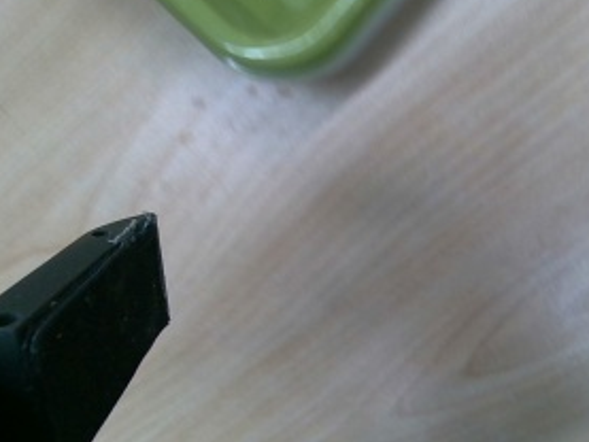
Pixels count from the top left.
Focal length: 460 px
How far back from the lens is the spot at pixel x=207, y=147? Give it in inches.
5.9 inches

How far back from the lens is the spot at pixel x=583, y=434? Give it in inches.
5.6 inches

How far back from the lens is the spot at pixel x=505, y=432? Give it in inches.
5.8 inches

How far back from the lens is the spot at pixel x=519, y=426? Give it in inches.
5.8 inches

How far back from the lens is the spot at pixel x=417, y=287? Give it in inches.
5.6 inches

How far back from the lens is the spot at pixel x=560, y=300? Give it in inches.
5.2 inches

